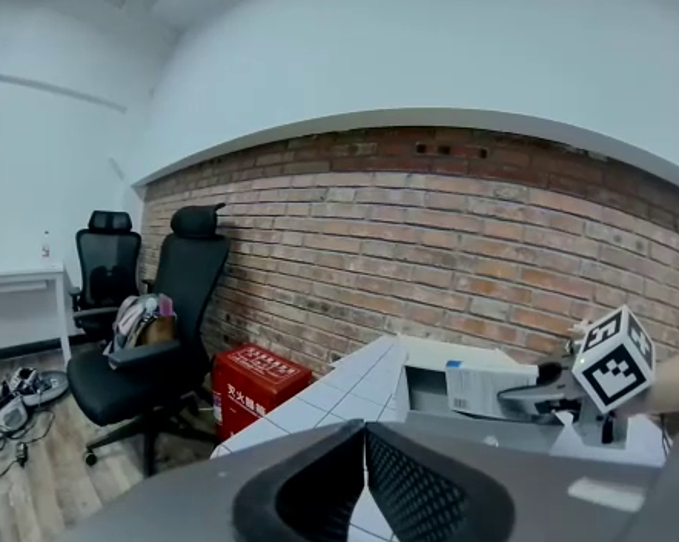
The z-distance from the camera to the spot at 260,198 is 102.8 cm.
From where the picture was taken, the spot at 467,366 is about 28.9 cm away.
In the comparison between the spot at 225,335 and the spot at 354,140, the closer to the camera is the spot at 354,140.
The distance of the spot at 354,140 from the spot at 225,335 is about 108.7 cm.
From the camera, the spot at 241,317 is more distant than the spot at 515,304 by 50.8 cm.
